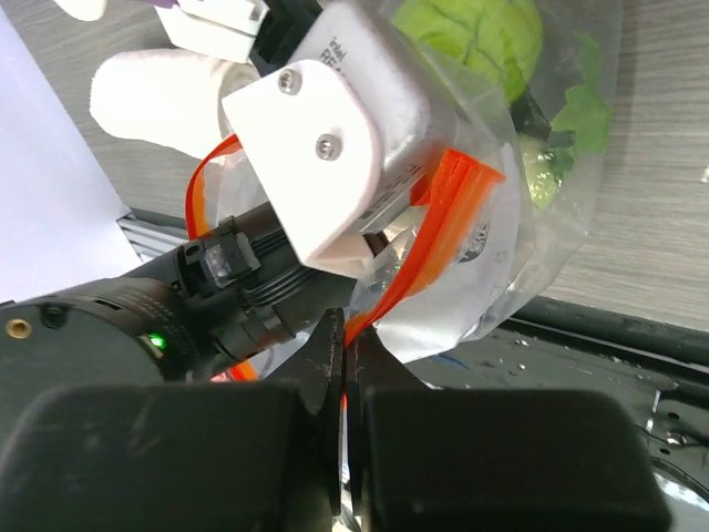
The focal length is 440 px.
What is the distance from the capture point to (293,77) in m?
0.097

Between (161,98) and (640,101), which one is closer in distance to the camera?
(640,101)

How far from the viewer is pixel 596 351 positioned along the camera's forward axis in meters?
0.297

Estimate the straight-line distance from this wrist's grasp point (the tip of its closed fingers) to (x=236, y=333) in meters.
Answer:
0.046

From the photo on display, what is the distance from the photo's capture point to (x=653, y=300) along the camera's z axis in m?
0.249

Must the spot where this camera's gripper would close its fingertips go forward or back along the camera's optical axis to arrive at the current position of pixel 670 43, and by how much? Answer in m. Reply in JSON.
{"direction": "forward", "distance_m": 0.027}

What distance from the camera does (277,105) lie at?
0.337 ft

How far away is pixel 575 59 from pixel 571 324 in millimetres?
179

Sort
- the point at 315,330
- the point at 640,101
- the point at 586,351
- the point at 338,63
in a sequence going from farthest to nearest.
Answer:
the point at 586,351 > the point at 640,101 > the point at 315,330 > the point at 338,63

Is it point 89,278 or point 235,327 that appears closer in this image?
point 235,327

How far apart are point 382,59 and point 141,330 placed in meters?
0.094

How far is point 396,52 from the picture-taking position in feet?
0.301

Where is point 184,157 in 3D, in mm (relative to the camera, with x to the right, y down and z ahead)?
(-194, -122, 488)

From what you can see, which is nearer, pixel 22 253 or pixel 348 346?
pixel 348 346

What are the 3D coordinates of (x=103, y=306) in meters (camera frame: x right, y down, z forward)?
(-0.069, 0.011, 0.118)

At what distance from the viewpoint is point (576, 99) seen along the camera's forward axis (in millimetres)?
206

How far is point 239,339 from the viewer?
0.545 feet

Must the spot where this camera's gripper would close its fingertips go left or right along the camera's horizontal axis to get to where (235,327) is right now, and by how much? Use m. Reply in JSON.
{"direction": "left", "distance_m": 0.043}

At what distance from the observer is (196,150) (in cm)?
33.9

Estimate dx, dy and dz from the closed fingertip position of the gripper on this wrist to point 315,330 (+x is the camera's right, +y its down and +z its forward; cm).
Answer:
(-0.9, 0.0, -2.9)

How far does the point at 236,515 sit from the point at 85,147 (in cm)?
84.1

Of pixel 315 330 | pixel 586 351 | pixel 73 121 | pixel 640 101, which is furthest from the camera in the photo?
pixel 73 121

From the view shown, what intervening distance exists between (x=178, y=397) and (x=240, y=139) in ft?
0.287

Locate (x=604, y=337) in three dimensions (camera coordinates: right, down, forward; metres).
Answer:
(0.170, 0.049, 0.295)

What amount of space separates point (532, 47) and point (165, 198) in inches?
20.45

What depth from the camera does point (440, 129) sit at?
0.091 m

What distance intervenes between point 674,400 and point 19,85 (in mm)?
859
